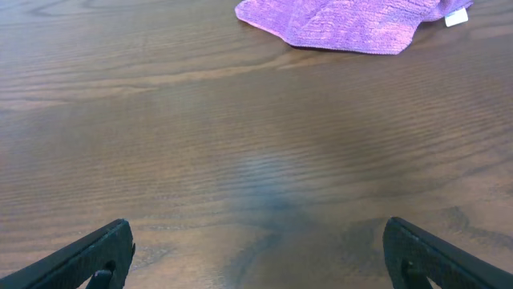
<question>How far should you strafe to line up with the small white tag @ (457, 17)? Measure in m. Use signs: + is right.</question>
<answer>+0.236</answer>
<question>Would the hand remain short of the cloth @ (367, 26) following a 0.57m forward move along its axis?</question>
<answer>No</answer>
<question>Before grasping, in my camera's picture, do I need to go up or down to point straight at the cloth @ (367, 26)?</question>
<answer>up</answer>
